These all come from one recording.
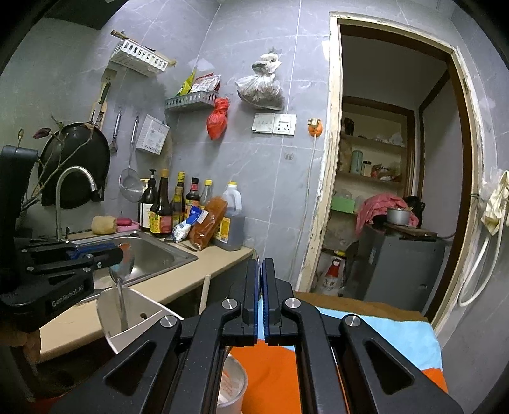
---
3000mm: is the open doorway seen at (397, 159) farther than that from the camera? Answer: Nope.
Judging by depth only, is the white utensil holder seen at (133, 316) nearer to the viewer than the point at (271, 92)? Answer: Yep.
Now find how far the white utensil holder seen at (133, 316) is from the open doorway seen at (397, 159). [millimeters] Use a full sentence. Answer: The distance of the open doorway seen at (397, 159) from the white utensil holder seen at (133, 316) is about 2265mm.
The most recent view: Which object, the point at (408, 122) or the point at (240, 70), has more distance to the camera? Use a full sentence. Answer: For the point at (408, 122) versus the point at (240, 70), the deeper object is the point at (408, 122).
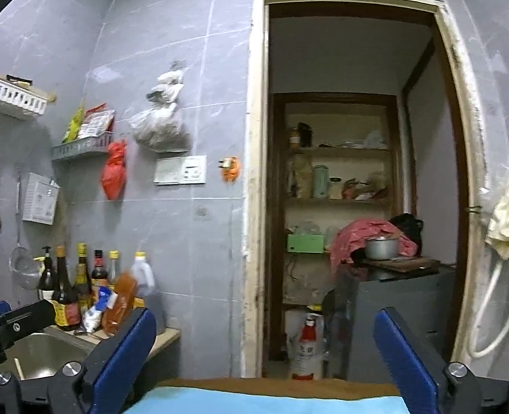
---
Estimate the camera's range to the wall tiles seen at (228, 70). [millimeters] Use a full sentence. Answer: The wall tiles seen at (228, 70) appear at a camera distance of 832mm.
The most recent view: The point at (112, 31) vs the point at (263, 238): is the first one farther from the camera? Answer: Yep.
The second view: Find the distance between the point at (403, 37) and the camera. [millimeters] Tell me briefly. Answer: The point at (403, 37) sits 1283mm from the camera.
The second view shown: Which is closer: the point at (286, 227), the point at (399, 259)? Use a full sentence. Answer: From the camera's viewpoint, the closer of the point at (286, 227) and the point at (399, 259) is the point at (399, 259).
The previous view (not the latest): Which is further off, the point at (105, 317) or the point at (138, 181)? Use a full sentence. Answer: For the point at (105, 317) versus the point at (138, 181), the deeper object is the point at (138, 181).
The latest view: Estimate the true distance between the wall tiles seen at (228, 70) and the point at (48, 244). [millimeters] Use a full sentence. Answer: The direct distance between the wall tiles seen at (228, 70) and the point at (48, 244) works out to 887mm.
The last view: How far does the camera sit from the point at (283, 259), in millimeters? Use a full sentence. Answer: From the look of it, the point at (283, 259) is 2007mm from the camera.
